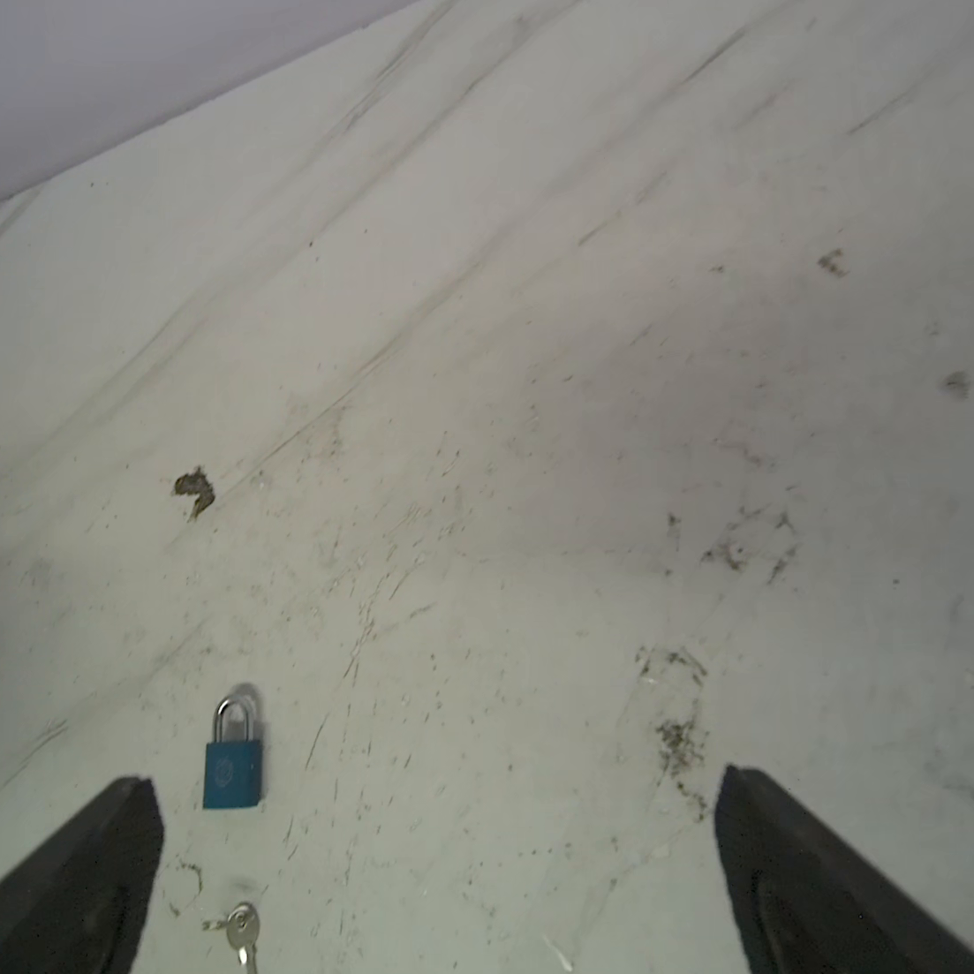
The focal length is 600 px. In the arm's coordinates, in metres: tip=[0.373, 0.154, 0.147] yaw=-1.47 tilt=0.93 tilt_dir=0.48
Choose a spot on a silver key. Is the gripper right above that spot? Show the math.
Silver key: pixel (243, 919)
Spot straight below the gripper: (593, 754)
Error right in the picture ≈ -0.146 m
Error up in the picture ≈ -0.059 m
Picture right, in the arm's axes = (cos(yaw), sin(yaw)) = (cos(-1.47), sin(-1.47)) = (0.101, -0.995)
Picture up, in the arm's axes = (-sin(yaw), cos(yaw)) = (0.995, 0.101)
Move = error right · picture right + error up · picture up = -0.146 · (0.101, -0.995) + (-0.059) · (0.995, 0.101) = (-0.073, 0.139) m
New position = tip + move = (0.373, 0.154) + (-0.073, 0.139) = (0.300, 0.293) m
Distance to move = √((-0.073)² + 0.139²) = 0.157 m
Lined up (within 0.02 m)? 0.157 ≥ 0.02, so no
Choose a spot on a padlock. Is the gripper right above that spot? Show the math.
Padlock: pixel (231, 758)
Spot straight below the gripper: (593, 754)
Error right in the picture ≈ -0.149 m
Error up in the picture ≈ -0.003 m
Picture right, in the arm's axes = (cos(yaw), sin(yaw)) = (cos(-1.47), sin(-1.47)) = (0.101, -0.995)
Picture up, in the arm's axes = (-sin(yaw), cos(yaw)) = (0.995, 0.101)
Move = error right · picture right + error up · picture up = -0.149 · (0.101, -0.995) + (-0.003) · (0.995, 0.101) = (-0.018, 0.148) m
New position = tip + move = (0.373, 0.154) + (-0.018, 0.148) = (0.355, 0.302) m
Distance to move = √((-0.018)² + 0.148²) = 0.149 m
Lined up (within 0.02 m)? 0.149 ≥ 0.02, so no
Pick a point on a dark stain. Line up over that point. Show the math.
Dark stain: pixel (190, 486)
Spot straight below the gripper: (593, 754)
Error right in the picture ≈ -0.201 m
Error up in the picture ≈ 0.121 m
Picture right, in the arm's axes = (cos(yaw), sin(yaw)) = (cos(-1.47), sin(-1.47)) = (0.101, -0.995)
Picture up, in the arm's axes = (-sin(yaw), cos(yaw)) = (0.995, 0.101)
Move = error right · picture right + error up · picture up = -0.201 · (0.101, -0.995) + 0.121 · (0.995, 0.101) = (0.100, 0.212) m
New position = tip + move = (0.373, 0.154) + (0.100, 0.212) = (0.473, 0.366) m
Distance to move = √(0.100² + 0.212²) = 0.234 m
Lined up before the move (within 0.02 m)? 0.234 ≥ 0.02, so no
